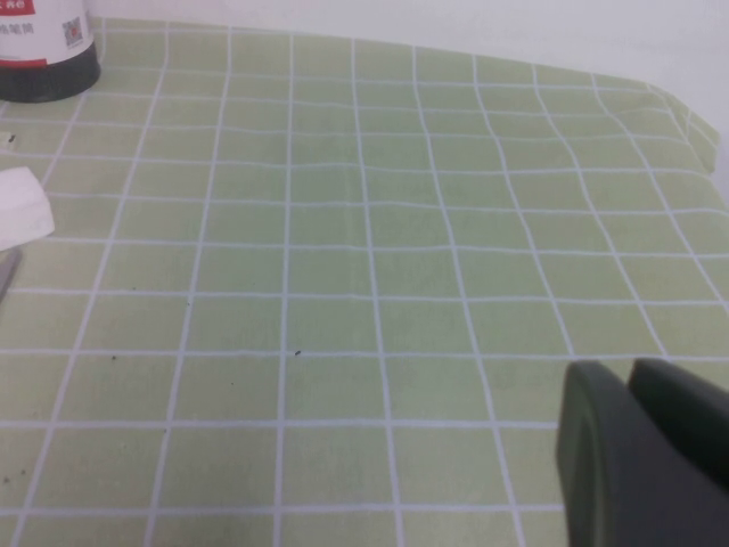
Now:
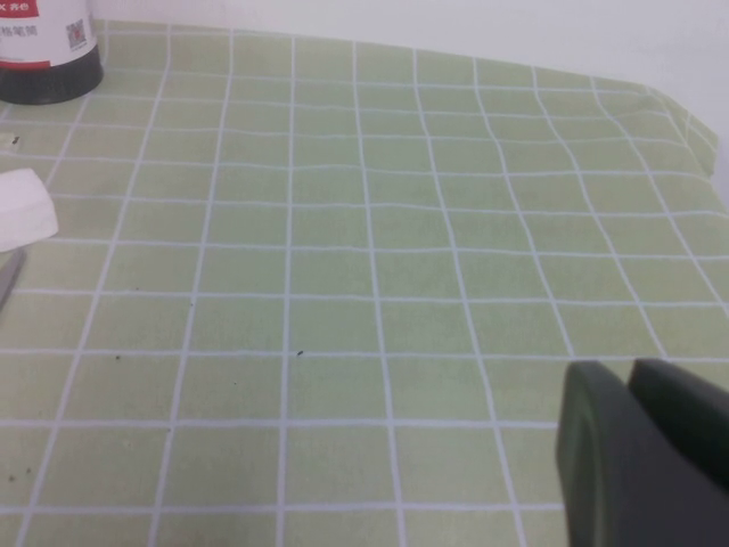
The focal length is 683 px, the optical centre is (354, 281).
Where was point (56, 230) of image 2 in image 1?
[52, 229]
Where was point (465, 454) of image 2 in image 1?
[464, 454]
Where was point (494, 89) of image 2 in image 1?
[494, 86]
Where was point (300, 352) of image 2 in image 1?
[297, 352]
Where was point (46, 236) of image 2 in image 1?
[42, 235]
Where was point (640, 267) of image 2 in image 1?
[641, 265]
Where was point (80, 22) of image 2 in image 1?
[77, 19]
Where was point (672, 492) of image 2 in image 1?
on the gripper
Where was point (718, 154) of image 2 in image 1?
[719, 151]
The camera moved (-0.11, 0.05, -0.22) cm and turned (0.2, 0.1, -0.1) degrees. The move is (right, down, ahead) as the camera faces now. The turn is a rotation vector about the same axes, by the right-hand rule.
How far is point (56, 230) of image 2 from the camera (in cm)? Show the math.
Same point in image 1: (52, 229)
Lens distortion: small
Corrected for the turn = (52, 229) rotated by (-0.2, -0.1, 0.1) degrees = (51, 231)
Disparity in x = 51 − 56 = -5 px, too small to triangulate
Depth ≈ 31.2 cm
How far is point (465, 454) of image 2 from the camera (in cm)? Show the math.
Same point in image 1: (464, 454)
Lens distortion: small
Corrected for the turn = (464, 454) rotated by (-0.2, -0.1, 0.1) degrees = (463, 457)
Disparity in y = 457 − 454 = 3 px, too small to triangulate
Depth ≈ 24.4 cm
